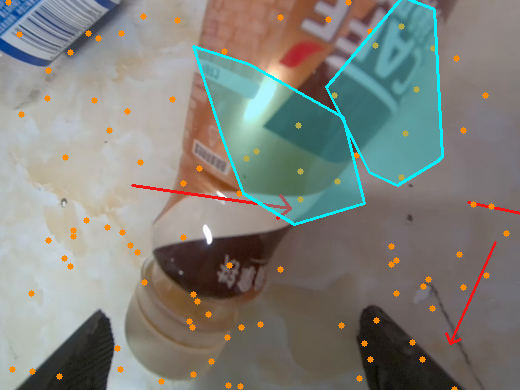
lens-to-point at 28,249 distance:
0.137 m
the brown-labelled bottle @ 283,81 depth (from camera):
0.061 m
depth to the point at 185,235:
0.080 m
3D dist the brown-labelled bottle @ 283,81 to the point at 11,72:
0.119 m
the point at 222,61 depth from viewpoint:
0.066 m
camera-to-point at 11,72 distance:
0.111 m
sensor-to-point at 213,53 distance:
0.068 m
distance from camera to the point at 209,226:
0.078 m
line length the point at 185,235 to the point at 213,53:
0.043 m
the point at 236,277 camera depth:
0.082 m
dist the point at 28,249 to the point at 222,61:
0.132 m
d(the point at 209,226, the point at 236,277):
0.015 m
